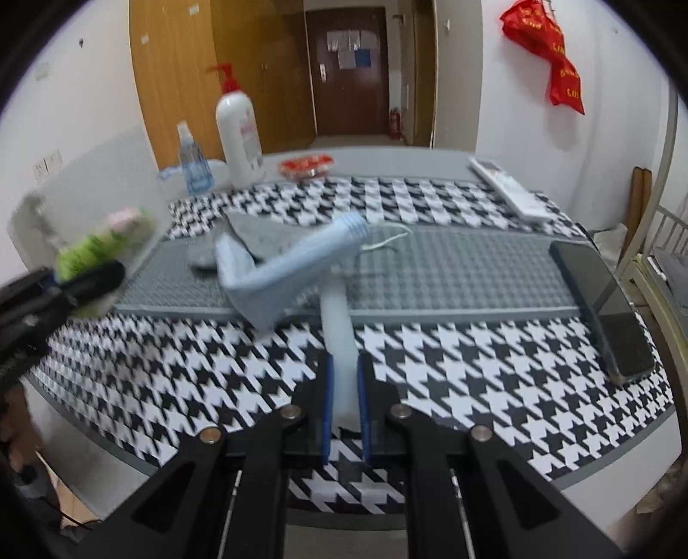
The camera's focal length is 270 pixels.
1. Report the depth difference of the point at (158, 196) with respect to the point at (453, 252).
0.040 m
2. From this vantage point, how far off is the point at (269, 293)?
0.151 m
3. Camera distance of the point at (268, 264)?
0.146 m
4. Estimate the camera's range to the point at (350, 442).
0.122 m
5. Is the point at (320, 277) more in the foreground than the point at (342, 409)?
no
